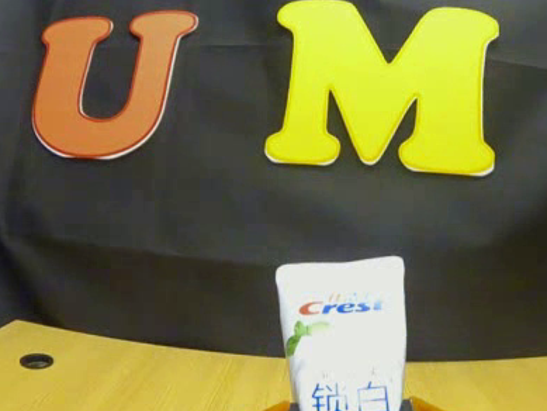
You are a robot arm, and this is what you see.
1. How far is pixel (252, 42) from where the picture was taken (centimetres)? No need to be exact.
64
2. Is pixel (190, 89) less than 200 centimeters out from the lens?
yes
3. Depth reading at pixel (387, 252) (centimetres)? No need to be exact.
64
4. how far away is pixel (179, 165) from the camera in this shot
[centimetres] No need to be exact.
66
5. Let me know the depth of pixel (364, 201). [centimetres] No need to be exact.
64
6. What's the distance to pixel (213, 263) from the camera position (centimetres)? No need to be exact.
67
